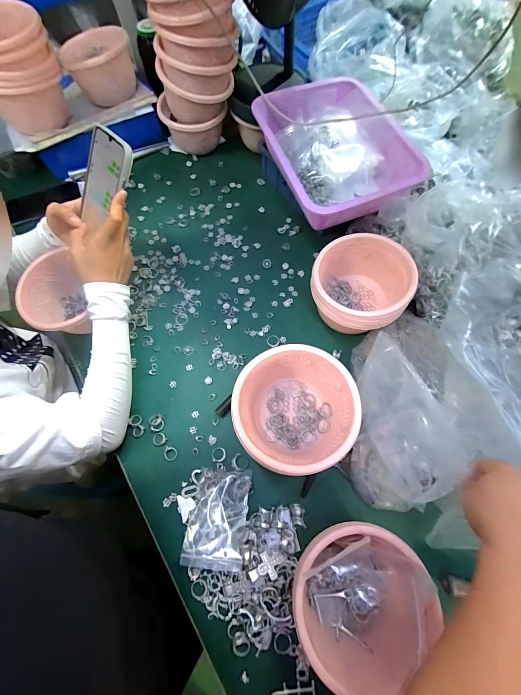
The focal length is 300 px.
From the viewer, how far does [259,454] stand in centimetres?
33.9

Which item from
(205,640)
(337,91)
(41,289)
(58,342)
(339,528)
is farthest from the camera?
(58,342)

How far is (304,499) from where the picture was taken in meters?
0.435

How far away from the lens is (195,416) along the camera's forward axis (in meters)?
0.487

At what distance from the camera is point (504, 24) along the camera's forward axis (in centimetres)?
61.8

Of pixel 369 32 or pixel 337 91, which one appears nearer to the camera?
pixel 337 91

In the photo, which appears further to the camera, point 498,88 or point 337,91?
point 498,88

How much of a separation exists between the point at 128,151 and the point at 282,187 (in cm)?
34.9

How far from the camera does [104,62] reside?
0.598m

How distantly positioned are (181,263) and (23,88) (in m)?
0.417

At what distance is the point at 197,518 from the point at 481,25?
1.107 meters

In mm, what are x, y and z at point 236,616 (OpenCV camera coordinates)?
(-30, 344, 380)

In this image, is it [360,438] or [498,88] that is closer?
[360,438]

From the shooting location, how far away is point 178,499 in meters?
0.439

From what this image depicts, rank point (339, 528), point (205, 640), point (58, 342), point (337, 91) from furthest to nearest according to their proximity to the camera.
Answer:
1. point (58, 342)
2. point (337, 91)
3. point (205, 640)
4. point (339, 528)

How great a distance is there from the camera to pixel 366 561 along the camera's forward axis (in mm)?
369

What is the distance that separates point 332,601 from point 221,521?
16.8 centimetres

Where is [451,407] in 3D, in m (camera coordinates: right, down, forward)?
(0.274, 0.086, 0.426)

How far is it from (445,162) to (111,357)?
0.655 meters

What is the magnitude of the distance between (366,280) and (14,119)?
0.758 m

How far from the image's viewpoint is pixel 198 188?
69.1 cm

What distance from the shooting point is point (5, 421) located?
1.156ft

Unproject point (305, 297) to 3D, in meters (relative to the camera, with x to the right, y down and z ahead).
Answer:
(0.086, -0.096, 0.569)
